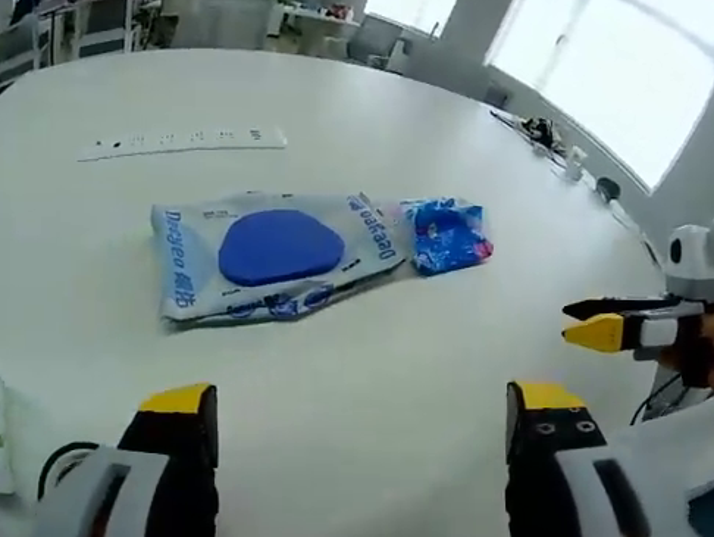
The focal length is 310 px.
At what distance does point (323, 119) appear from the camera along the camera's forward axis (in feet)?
1.603

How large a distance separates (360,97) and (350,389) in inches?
25.13

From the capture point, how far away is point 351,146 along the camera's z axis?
450 millimetres

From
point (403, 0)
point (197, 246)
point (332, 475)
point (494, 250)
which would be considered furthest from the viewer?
point (403, 0)

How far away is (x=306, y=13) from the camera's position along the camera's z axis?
7.801 feet

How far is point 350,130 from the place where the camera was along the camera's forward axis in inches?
19.33

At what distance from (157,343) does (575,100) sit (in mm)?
2515

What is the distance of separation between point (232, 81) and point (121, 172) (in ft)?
1.193

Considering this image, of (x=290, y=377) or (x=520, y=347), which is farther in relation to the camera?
(x=520, y=347)

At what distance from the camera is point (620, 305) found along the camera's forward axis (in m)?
0.216

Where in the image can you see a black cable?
(49, 461)

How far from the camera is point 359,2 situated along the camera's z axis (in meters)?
3.259

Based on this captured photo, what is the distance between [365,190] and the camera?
1.243 ft

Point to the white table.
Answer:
(59,217)

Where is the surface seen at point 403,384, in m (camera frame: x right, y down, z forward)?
(0.035, 0.090, 0.226)

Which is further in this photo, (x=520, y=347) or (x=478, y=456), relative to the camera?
(x=520, y=347)

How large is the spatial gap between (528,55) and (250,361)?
9.001 ft

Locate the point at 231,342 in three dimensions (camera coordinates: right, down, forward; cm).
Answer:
(-8.9, 5.3, 20.4)

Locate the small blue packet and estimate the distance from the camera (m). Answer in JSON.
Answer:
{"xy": [450, 234], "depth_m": 0.356}

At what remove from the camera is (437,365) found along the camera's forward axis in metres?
0.245
